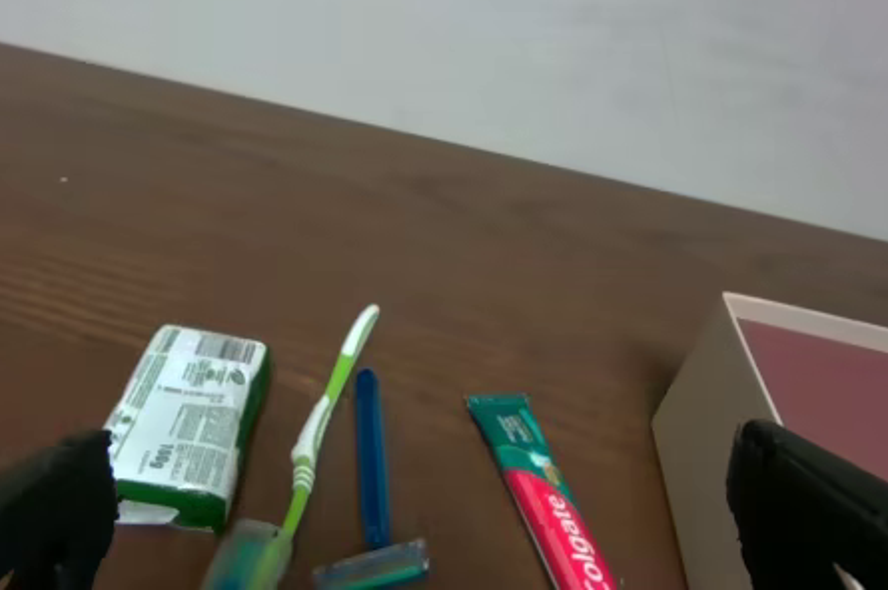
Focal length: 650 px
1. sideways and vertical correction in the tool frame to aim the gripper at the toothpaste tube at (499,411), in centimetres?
right: 4.6cm, then down: 15.5cm
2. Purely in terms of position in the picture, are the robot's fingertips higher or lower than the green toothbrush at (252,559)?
higher
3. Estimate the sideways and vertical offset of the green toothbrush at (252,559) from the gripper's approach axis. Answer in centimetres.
left: 5.7cm, then down: 14.0cm
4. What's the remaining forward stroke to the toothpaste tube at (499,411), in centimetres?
18.5cm
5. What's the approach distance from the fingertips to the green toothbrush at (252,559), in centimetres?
8.9cm
